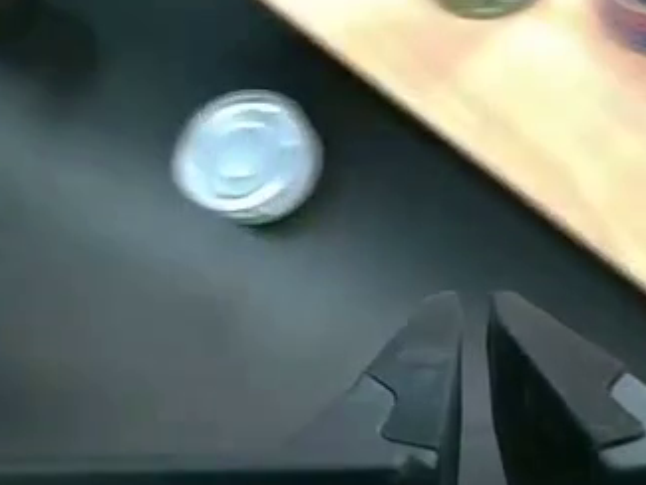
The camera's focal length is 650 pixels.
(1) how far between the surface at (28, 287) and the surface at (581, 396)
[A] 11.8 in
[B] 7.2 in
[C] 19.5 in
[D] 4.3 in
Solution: C
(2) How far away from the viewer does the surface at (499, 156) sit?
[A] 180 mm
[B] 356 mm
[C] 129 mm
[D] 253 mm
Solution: B
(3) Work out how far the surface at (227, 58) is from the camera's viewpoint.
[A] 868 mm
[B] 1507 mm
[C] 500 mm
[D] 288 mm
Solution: C
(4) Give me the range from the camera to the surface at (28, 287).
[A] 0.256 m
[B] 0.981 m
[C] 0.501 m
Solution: C
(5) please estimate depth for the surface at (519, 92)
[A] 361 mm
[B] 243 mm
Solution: A
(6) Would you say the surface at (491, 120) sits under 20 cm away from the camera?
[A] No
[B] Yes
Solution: A
